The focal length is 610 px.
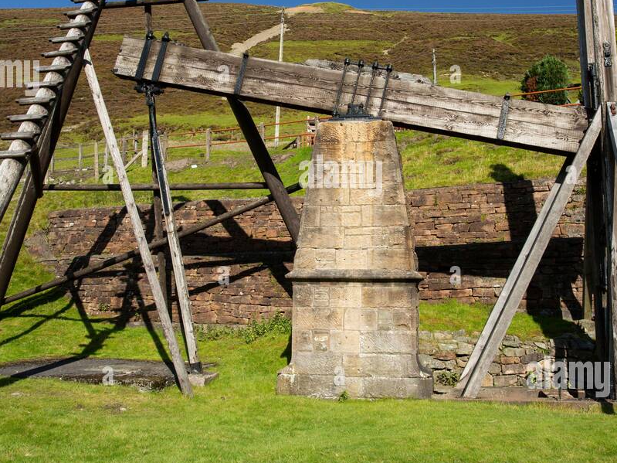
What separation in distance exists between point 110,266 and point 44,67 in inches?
222

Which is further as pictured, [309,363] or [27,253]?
[27,253]

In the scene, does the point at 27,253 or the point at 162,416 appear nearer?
the point at 162,416

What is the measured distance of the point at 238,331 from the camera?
12.8 metres

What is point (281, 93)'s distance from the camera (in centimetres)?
909

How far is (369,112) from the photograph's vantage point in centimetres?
866

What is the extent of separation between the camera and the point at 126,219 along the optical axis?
15523mm

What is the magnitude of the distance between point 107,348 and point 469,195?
25.8 feet

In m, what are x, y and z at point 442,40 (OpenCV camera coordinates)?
(14.59, -20.70, 65.37)

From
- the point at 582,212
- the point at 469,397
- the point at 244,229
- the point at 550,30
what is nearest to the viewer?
the point at 469,397

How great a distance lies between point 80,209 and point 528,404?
1257cm

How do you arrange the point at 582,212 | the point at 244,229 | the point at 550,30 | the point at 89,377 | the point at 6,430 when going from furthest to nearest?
the point at 550,30 → the point at 244,229 → the point at 582,212 → the point at 89,377 → the point at 6,430

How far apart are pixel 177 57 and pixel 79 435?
569cm

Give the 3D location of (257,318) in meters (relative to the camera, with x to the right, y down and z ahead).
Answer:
(-1.06, 1.81, 13.09)

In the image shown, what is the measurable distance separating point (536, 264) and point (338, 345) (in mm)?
2788

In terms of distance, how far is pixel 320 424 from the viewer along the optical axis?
7.03 meters

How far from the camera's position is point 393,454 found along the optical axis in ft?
18.5

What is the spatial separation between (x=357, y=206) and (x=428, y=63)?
47855 millimetres

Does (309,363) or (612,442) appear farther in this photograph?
(309,363)

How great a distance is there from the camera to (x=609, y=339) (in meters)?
7.96

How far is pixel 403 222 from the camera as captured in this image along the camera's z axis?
324 inches

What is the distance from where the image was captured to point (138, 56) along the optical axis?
9.69 m

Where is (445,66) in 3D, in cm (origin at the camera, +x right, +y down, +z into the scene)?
(1221, -1475, 5383)
